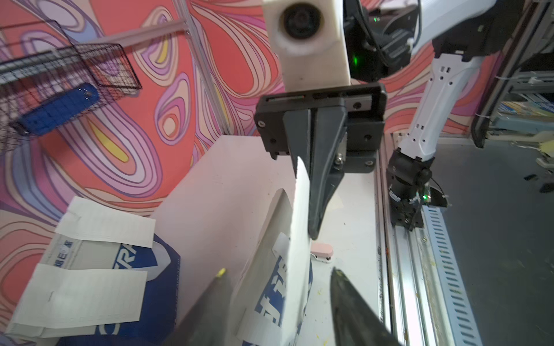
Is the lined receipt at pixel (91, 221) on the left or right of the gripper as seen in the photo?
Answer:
Left, no doubt.
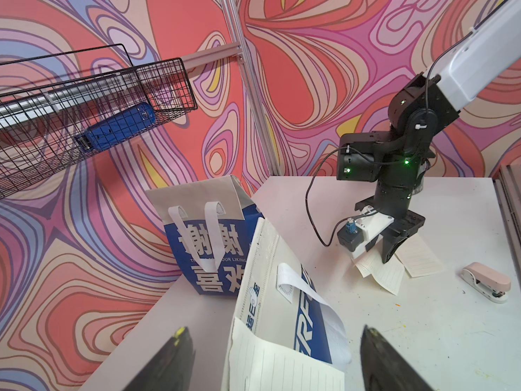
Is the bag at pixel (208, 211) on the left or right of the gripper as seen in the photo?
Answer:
Left, no doubt.
